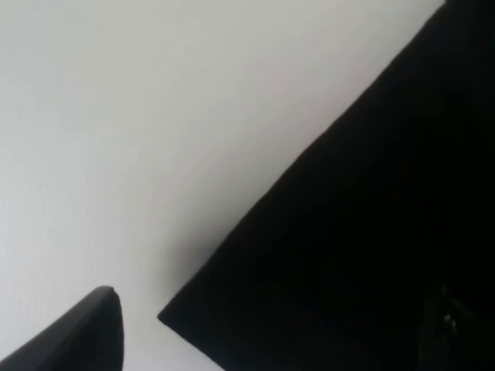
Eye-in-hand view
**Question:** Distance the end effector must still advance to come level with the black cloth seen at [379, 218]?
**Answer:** ~2.5 centimetres

